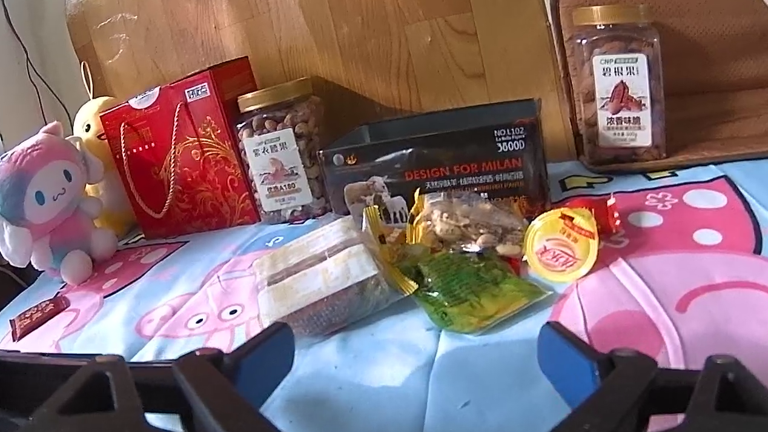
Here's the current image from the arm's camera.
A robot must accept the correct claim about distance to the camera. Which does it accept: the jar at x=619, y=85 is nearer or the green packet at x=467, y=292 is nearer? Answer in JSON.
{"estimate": "the green packet is nearer"}
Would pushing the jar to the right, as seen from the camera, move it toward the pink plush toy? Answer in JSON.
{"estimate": "no"}
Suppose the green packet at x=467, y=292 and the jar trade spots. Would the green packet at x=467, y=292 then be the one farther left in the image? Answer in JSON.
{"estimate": "no"}
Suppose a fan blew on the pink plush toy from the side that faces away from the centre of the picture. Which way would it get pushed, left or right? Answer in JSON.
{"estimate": "right"}
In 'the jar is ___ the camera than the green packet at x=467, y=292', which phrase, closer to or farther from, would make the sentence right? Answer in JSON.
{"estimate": "farther from"}
